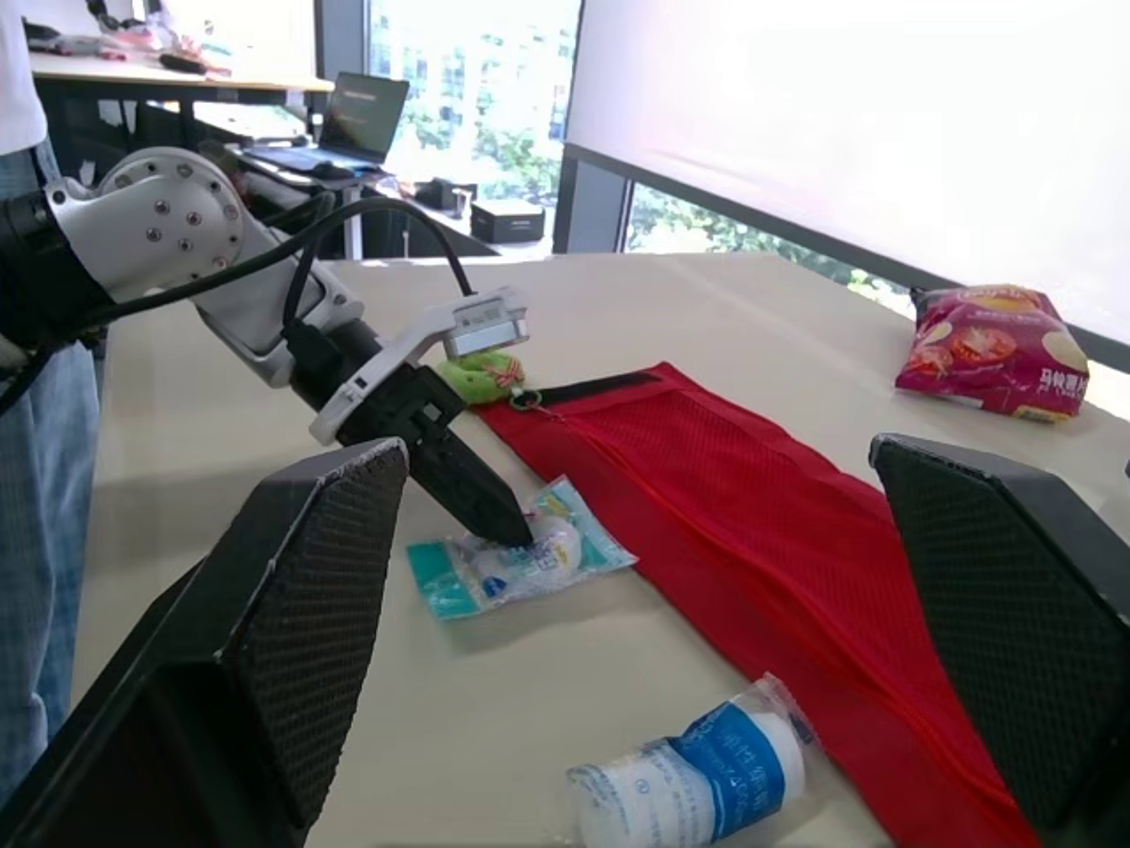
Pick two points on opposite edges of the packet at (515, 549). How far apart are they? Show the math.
True size ≈ 9.9 cm
Opposite edges: (416, 585), (598, 520)
Size in pixels = √((598 - 416)² + (585 - 520)²) = 193 px
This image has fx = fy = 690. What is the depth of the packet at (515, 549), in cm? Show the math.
Distance = focal length · true size / size in pixels = 690 · 9.9 / 193 = 35.4 cm
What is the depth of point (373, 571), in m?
0.090
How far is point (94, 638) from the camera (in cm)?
27.9
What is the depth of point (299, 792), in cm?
6.6
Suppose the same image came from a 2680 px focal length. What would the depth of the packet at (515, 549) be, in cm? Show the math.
Distance = focal length · true size / size in pixels = 2680 · 9.9 / 193 = 137.5 cm
